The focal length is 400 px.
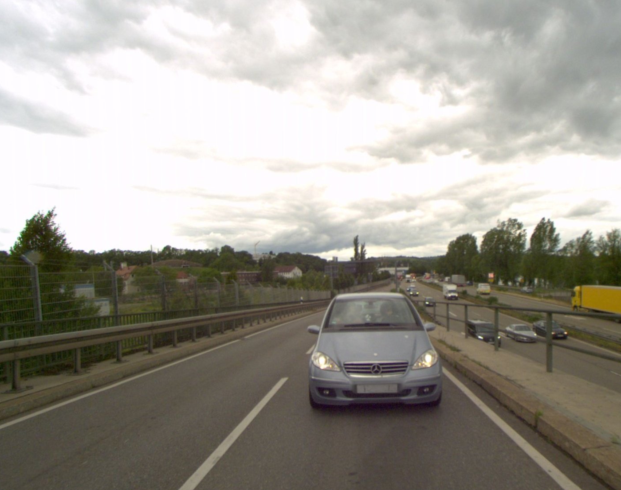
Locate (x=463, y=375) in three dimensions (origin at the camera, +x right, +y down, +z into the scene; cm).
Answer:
(276, 235, 678)

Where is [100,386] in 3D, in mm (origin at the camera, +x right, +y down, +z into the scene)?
(-3768, 2593, 7515)

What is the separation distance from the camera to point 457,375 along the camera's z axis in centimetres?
719

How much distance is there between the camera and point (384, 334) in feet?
18.3

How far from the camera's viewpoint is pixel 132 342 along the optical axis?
30.8 ft

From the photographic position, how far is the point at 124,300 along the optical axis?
439 inches

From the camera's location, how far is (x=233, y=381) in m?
7.90

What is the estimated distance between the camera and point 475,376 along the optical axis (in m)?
6.57

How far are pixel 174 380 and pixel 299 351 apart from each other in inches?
169

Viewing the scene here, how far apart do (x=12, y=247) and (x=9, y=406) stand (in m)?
6.77

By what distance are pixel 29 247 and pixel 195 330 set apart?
4777mm

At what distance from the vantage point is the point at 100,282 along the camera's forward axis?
10.2 meters

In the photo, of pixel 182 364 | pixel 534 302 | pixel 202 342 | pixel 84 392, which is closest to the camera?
pixel 84 392

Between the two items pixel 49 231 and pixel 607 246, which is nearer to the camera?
pixel 49 231

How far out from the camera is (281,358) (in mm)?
10664

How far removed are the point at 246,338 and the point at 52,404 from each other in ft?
32.0

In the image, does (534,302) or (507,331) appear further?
(534,302)

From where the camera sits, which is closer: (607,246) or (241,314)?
(241,314)

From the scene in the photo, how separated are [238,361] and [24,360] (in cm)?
469

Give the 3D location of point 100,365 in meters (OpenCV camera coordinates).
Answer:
(-4.70, 2.79, 9.47)

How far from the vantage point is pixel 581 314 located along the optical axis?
49.0m

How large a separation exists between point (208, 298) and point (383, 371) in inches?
516

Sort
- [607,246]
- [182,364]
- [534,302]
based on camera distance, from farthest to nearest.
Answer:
1. [607,246]
2. [534,302]
3. [182,364]
